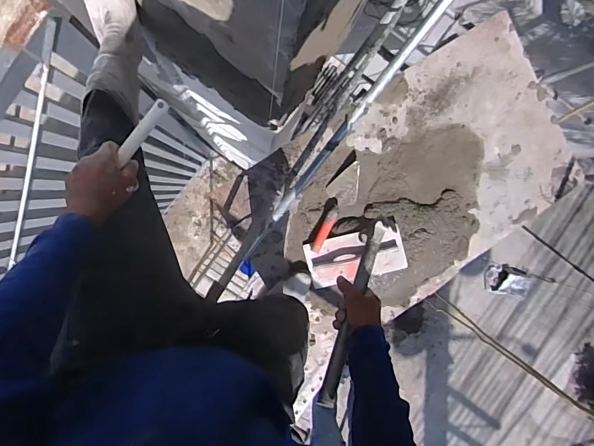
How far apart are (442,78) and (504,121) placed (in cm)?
26.1

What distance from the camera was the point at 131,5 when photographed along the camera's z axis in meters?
0.791

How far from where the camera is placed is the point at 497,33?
1275mm

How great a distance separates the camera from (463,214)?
1378mm

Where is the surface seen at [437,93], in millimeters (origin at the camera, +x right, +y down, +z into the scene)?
(467, -431, 1313)

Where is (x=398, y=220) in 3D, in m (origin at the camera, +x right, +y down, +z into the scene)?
(0.335, -0.010, 1.314)

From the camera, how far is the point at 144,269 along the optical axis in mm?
597

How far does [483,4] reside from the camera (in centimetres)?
196.5

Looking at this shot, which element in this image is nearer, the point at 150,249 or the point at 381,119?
the point at 150,249

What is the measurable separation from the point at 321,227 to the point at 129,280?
818 millimetres

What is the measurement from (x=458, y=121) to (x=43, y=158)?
1425 mm

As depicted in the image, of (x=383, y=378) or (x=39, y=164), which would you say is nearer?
(x=383, y=378)

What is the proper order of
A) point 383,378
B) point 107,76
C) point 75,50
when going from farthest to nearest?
1. point 75,50
2. point 107,76
3. point 383,378

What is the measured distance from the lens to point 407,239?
133.1cm

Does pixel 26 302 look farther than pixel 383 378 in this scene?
No

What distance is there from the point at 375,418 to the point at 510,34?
1.277 meters

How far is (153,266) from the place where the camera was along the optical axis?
61.5 cm

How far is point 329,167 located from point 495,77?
622 mm

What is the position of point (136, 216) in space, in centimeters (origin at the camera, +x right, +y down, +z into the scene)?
(-24.9, -1.0, 60.5)

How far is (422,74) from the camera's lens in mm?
1297

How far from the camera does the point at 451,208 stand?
135.6cm

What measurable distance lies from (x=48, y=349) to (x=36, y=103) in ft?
3.385

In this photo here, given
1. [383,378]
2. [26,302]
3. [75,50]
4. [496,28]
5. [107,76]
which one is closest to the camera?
[26,302]
